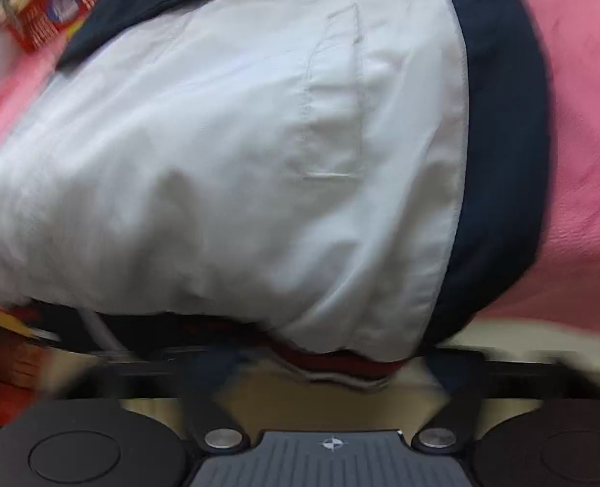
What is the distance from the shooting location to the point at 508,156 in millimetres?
101

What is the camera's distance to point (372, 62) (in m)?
0.121

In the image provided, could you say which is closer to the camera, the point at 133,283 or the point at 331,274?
the point at 331,274

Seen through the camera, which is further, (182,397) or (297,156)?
(297,156)

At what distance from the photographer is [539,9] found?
14.1 centimetres

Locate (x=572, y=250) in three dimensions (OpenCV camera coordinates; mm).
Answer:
(86, 2, 91)

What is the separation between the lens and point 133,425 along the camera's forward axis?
0.187ft

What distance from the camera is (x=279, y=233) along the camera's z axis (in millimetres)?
109

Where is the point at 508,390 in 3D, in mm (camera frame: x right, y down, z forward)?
(47, 34, 69)

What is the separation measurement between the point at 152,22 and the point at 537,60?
0.981 feet

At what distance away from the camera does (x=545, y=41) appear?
0.421 ft

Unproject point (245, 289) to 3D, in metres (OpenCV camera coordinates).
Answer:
(-0.017, 0.014, 0.114)

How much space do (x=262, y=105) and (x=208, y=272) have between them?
5.9 cm

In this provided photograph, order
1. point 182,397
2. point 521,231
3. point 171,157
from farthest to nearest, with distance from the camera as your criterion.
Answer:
1. point 171,157
2. point 521,231
3. point 182,397

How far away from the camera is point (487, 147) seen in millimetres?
104

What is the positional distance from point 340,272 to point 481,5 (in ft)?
0.488

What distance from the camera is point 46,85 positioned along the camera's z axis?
0.995ft

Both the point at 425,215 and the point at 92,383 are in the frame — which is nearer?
the point at 92,383

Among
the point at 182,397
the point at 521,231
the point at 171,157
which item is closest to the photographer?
the point at 182,397

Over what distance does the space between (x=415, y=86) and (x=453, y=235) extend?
54 millimetres

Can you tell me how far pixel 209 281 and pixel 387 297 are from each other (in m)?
0.058

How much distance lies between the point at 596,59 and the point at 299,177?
0.517 feet

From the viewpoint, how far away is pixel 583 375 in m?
0.065
